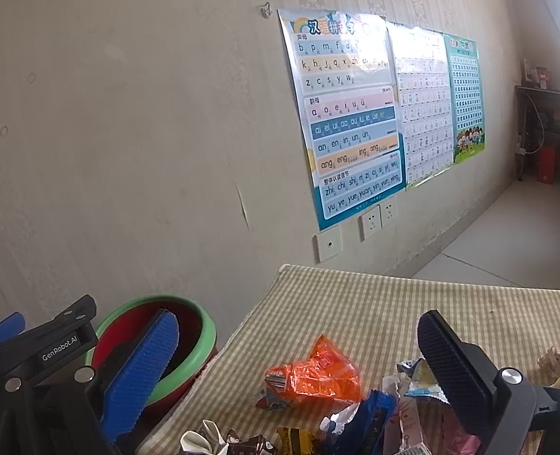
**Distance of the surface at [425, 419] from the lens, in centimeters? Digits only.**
24.1

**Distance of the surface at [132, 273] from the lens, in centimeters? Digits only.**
56.7

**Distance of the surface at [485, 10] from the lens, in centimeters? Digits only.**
104.8

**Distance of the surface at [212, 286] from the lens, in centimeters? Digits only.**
67.8

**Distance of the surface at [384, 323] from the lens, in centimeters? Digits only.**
38.8

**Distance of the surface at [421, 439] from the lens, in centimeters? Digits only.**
20.1

